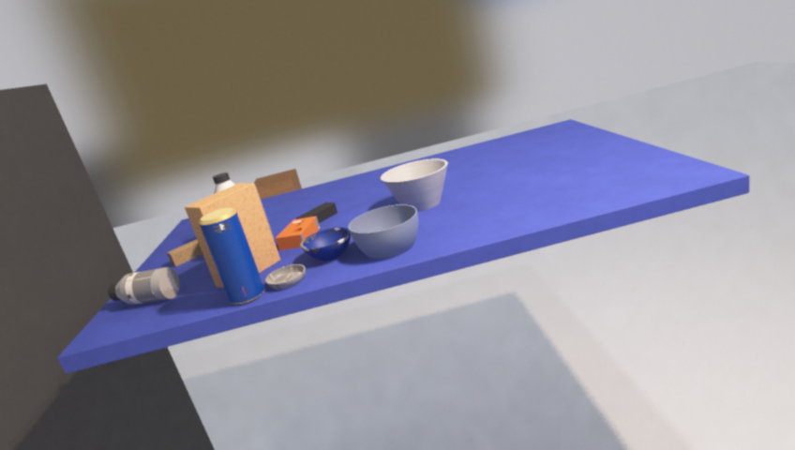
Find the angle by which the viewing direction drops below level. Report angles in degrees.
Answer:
20
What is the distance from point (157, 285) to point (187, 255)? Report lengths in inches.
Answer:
7.3
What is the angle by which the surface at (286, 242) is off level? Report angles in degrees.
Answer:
89
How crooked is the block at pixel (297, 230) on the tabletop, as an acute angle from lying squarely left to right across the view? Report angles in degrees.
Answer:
79
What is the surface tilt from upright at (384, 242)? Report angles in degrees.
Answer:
13
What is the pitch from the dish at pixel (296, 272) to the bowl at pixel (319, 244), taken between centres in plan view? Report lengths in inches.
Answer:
3.5
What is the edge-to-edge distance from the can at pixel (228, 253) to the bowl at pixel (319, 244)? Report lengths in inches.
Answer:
3.1
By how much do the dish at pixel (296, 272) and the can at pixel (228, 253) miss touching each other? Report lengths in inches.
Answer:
0.2
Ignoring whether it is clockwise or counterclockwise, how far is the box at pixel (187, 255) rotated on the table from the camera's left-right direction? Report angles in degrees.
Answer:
43
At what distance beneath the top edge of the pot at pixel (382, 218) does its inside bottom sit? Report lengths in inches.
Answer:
1.9
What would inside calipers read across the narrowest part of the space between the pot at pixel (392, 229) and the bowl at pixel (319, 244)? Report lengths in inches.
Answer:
0.3
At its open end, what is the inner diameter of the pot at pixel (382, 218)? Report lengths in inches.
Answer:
4.2
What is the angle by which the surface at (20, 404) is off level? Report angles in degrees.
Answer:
90
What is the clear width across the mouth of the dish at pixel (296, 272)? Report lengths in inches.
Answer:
2.3
